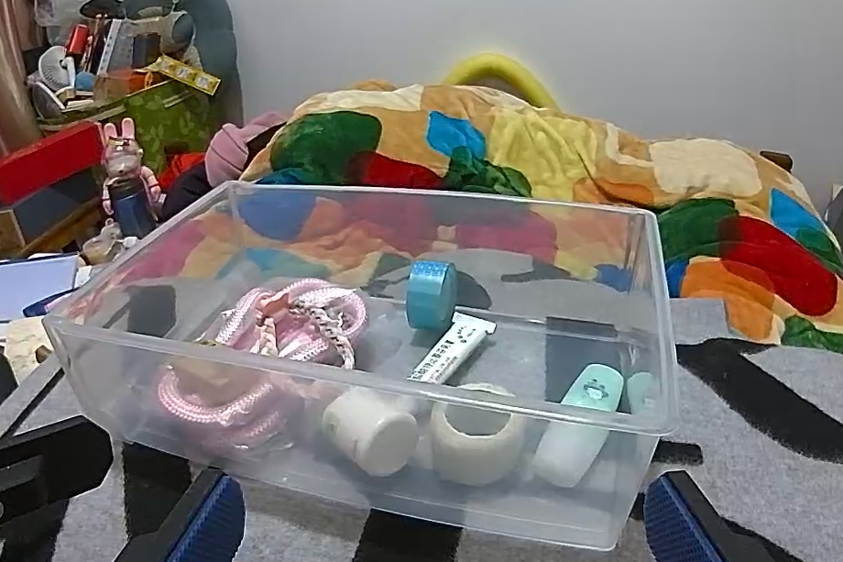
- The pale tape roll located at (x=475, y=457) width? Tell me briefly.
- That'd be about 2.9 cm.
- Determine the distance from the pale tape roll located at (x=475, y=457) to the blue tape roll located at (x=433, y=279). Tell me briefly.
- It comes to 13.2 cm.
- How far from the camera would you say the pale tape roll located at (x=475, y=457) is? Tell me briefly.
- Its depth is about 18.1 cm.
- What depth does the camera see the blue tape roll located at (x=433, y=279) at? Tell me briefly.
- It's about 29.3 cm away.
